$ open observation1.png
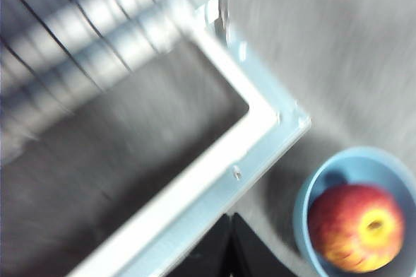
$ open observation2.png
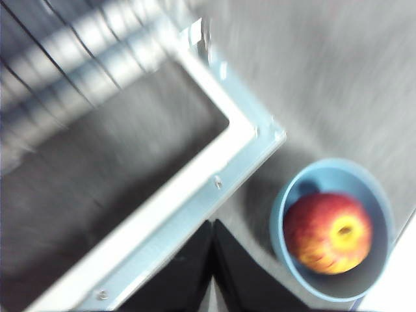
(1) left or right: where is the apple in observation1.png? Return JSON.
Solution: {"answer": "right"}
